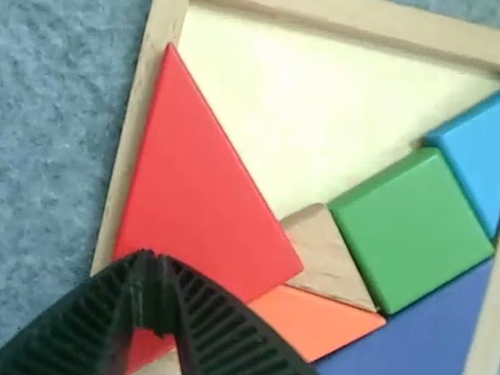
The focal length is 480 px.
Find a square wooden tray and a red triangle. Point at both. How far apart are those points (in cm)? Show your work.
Square wooden tray: at (314, 9), depth ≈ 13.7 cm
Red triangle: at (190, 175), depth ≈ 13.2 cm
Offset in the image plane ≈ 5.9 cm
Depth offset = 13.7 - 13.2 = 0.5 cm
Straight-line distance = √(offset in the image plane² + depth offset²) = √(5.9² + 0.5²) = 5.9 cm
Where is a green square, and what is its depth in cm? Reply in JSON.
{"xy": [409, 230], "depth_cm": 14.0}
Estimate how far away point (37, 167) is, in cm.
14.3
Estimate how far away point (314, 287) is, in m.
0.140
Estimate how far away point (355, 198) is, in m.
0.139
